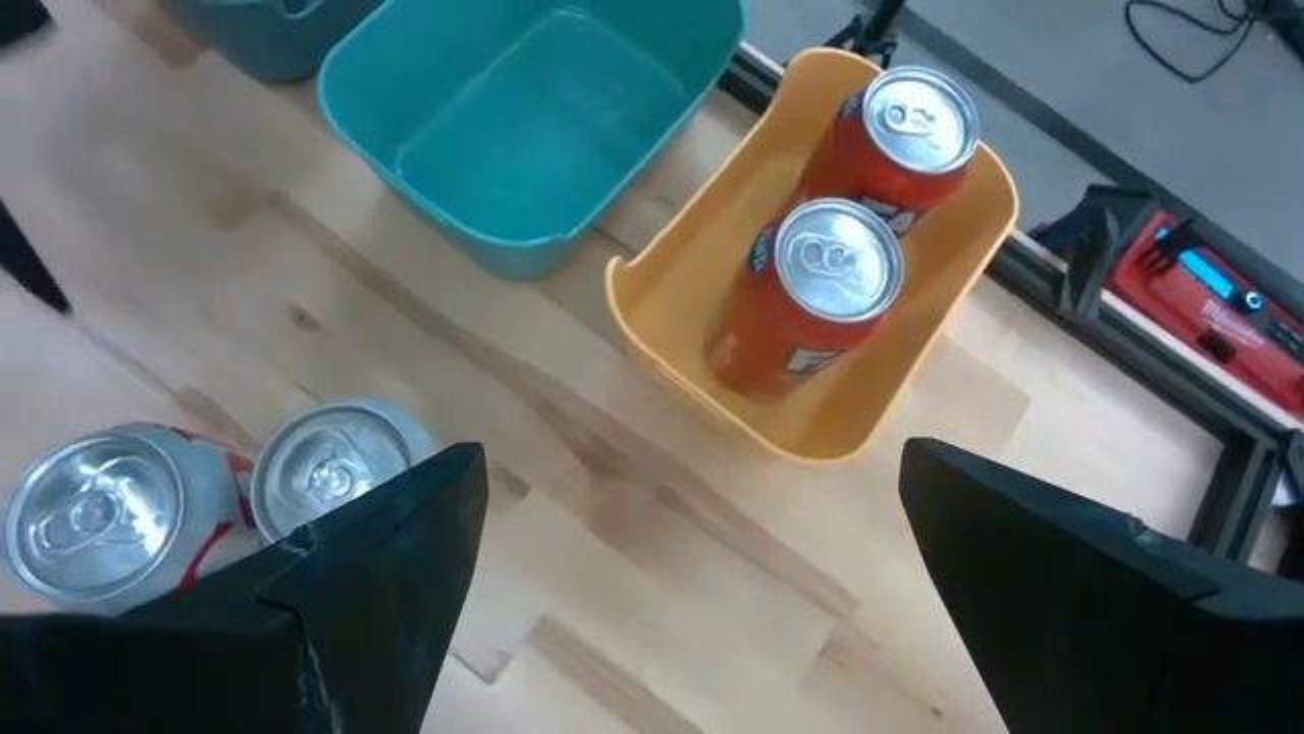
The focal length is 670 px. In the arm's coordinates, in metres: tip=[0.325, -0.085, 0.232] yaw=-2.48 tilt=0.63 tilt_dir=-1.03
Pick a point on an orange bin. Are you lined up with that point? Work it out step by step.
Orange bin: at (673, 306)
Spot straight below the gripper: (627, 523)
Offset right in the picture ≈ 0.026 m
Offset up in the picture ≈ 0.122 m
Picture right, in the arm's axes = (cos(yaw), sin(yaw)) = (cos(-2.48), sin(-2.48)) = (-0.789, -0.614)
Picture up, in the arm's axes = (-sin(yaw), cos(yaw)) = (0.614, -0.789)
Move = offset right × picture right + offset up × picture up = 0.026 × (-0.789, -0.614) + 0.122 × (0.614, -0.789) = (0.054, -0.112) m
Target = tip + move = (0.325, -0.085) + (0.054, -0.112) = (0.379, -0.197) m
Distance to move = √(0.054² + (-0.112)²) = 0.124 m
Lined up (within 0.02 m)? 0.124 ≥ 0.02, so no
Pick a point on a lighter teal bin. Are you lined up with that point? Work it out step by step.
Lighter teal bin: at (542, 123)
Spot straight below the gripper: (627, 523)
Offset right in the picture ≈ -0.054 m
Offset up in the picture ≈ 0.237 m
Picture right, in the arm's axes = (cos(yaw), sin(yaw)) = (cos(-2.48), sin(-2.48)) = (-0.789, -0.614)
Picture up, in the arm's axes = (-sin(yaw), cos(yaw)) = (0.614, -0.789)
Move = offset right × picture right + offset up × picture up = -0.054 × (-0.789, -0.614) + 0.237 × (0.614, -0.789) = (0.188, -0.154) m
Target = tip + move = (0.325, -0.085) + (0.188, -0.154) = (0.513, -0.239) m
Distance to move = √(0.188² + (-0.154)²) = 0.243 m
Lined up (within 0.02 m)? 0.243 ≥ 0.02, so no
